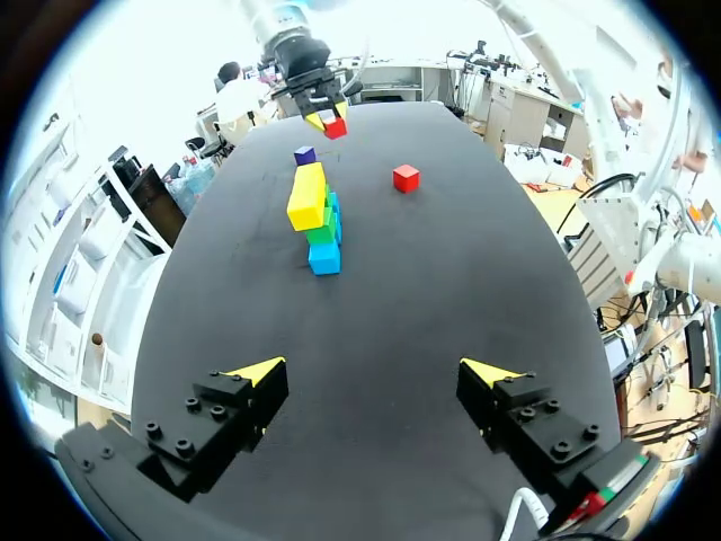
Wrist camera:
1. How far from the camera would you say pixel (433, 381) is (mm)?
Depth: 206 millimetres.
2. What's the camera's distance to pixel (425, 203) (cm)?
Depth: 34.3 centimetres.
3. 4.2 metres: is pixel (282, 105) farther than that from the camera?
no
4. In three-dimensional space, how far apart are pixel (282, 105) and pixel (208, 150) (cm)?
That's roughly 104.5 centimetres.
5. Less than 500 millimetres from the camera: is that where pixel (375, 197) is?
yes
